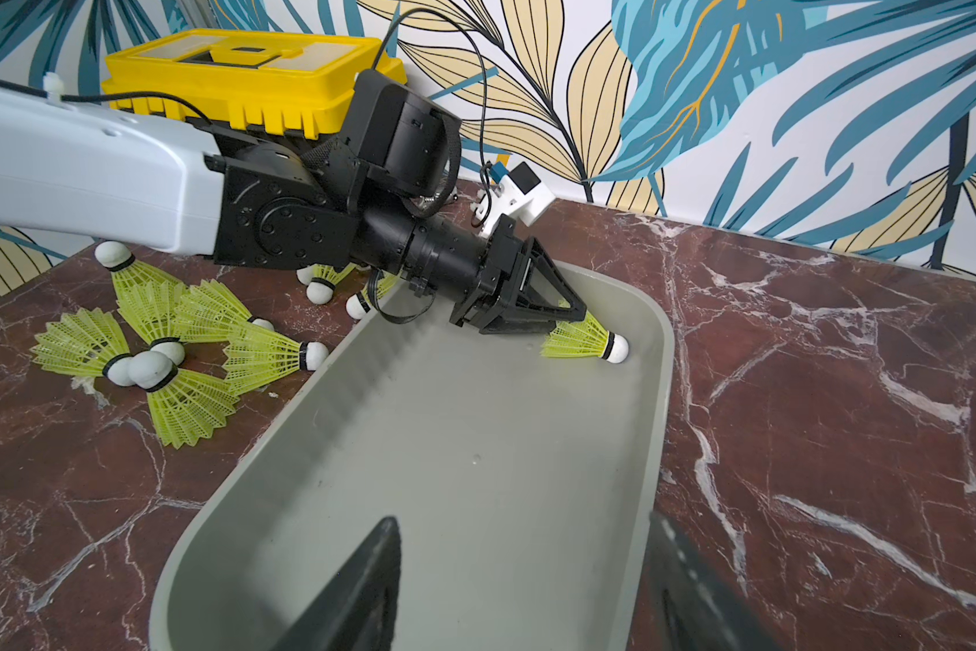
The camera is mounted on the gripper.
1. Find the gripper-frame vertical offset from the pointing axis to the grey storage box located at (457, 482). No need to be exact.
16 cm down
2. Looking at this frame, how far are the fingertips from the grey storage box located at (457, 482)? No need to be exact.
approx. 23 cm
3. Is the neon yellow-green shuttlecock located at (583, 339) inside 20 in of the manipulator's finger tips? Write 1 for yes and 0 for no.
1
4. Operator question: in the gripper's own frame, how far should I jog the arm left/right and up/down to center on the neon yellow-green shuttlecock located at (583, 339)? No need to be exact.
5 cm right, 9 cm down
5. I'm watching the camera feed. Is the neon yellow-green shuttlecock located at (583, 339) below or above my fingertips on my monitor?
above
